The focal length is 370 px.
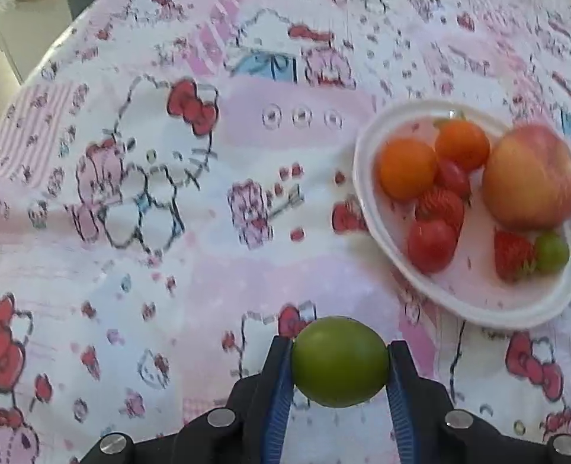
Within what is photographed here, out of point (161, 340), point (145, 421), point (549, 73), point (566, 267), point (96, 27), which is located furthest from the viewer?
point (549, 73)

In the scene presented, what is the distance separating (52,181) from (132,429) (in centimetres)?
17.6

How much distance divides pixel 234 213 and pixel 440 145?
161 millimetres

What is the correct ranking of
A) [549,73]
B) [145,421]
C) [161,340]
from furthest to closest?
[549,73], [161,340], [145,421]

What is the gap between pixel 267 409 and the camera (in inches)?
3.18

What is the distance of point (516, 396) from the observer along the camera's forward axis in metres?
0.175

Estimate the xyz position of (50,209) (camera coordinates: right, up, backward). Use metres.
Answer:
(-0.156, 0.017, -0.204)

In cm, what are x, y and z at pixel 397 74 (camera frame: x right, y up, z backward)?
(9.9, 14.8, -30.5)

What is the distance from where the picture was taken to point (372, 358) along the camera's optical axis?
105 mm

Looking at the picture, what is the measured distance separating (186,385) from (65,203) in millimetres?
145

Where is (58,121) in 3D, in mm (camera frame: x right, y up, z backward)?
(-181, 88, -237)

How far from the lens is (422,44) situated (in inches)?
13.24

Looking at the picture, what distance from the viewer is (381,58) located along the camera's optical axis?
31.4cm

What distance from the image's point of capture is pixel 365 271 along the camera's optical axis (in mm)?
207

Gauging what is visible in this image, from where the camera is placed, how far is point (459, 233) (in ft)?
0.724

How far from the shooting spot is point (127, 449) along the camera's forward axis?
66 millimetres

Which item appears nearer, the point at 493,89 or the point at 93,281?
the point at 93,281

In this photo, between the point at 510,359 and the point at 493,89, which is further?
the point at 493,89

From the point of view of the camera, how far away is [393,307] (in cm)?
19.9

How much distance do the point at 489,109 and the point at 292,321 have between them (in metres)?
0.271

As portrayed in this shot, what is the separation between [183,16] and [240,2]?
0.070 m

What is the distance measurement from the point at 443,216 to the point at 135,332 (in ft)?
0.631

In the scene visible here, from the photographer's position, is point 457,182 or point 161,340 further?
point 457,182
